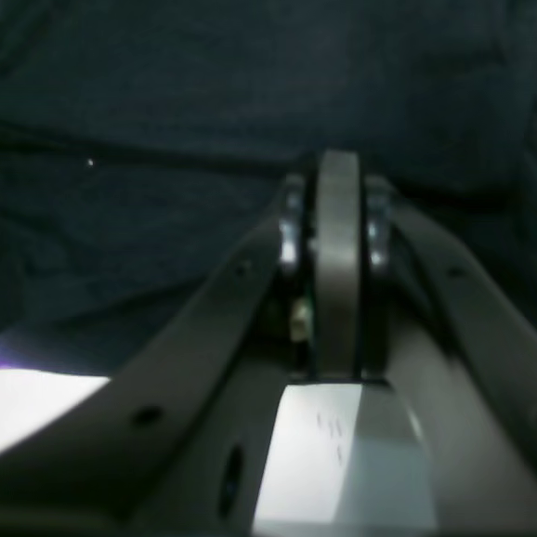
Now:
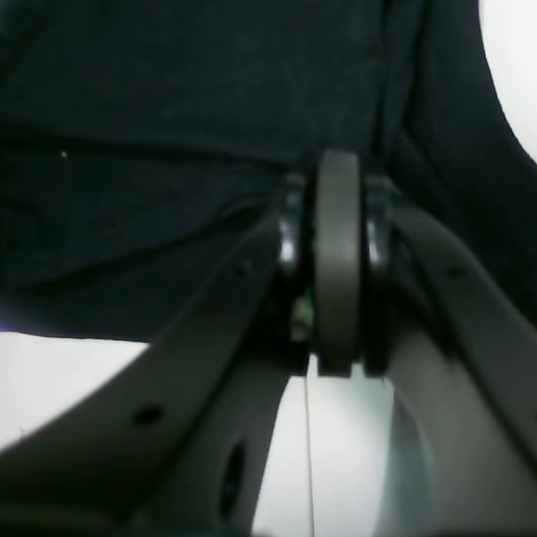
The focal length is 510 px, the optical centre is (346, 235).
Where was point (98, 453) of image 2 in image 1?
on the gripper
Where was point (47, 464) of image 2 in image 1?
on the gripper
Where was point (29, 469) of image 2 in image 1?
on the gripper
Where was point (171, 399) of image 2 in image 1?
on the gripper
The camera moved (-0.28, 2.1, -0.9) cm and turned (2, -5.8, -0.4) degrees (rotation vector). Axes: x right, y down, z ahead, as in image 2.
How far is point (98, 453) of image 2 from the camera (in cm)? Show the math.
Match in image 1: it moves with the camera, so can't triangulate
Depth ≈ 5.2 cm
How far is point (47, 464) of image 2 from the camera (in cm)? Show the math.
Match in image 1: it moves with the camera, so can't triangulate
Depth ≈ 5.1 cm
